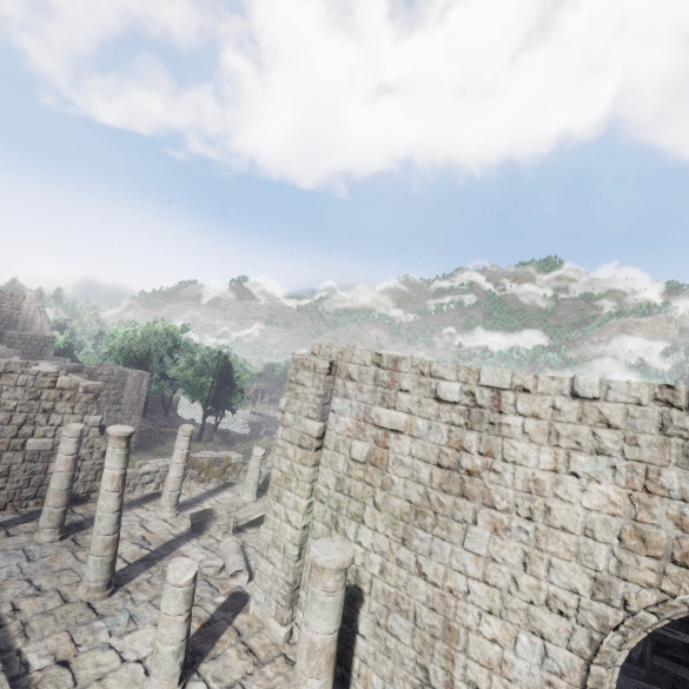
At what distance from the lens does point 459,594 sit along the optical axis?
6.65m

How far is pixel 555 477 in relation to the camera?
19.8ft

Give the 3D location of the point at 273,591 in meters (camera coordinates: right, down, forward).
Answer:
(-1.65, 5.85, 8.99)

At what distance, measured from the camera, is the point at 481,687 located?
20.4 feet

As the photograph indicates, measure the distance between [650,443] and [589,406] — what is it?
88 cm

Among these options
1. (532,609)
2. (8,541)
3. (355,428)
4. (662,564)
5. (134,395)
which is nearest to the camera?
(662,564)

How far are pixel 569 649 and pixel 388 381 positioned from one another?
516cm

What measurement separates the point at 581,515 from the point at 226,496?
14975 mm

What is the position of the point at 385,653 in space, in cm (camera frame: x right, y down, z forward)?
(81, 596, 731)

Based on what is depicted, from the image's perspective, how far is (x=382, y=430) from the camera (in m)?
8.12

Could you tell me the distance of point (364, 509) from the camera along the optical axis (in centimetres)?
807

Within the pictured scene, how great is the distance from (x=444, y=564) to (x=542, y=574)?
1662mm

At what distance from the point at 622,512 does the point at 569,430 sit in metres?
1.29

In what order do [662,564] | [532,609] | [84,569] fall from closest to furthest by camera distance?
[662,564] < [532,609] < [84,569]

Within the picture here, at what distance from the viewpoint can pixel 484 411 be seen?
6.89 meters

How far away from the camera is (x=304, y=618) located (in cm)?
494

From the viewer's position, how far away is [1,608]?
844 centimetres

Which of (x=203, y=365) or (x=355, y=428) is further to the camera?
(x=203, y=365)

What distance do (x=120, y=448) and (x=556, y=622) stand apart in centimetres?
952

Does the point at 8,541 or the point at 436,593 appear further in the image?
the point at 8,541

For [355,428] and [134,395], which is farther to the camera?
[134,395]

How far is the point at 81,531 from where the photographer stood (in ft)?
39.9

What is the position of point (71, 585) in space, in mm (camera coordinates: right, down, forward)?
(-6691, 5953, 9521)
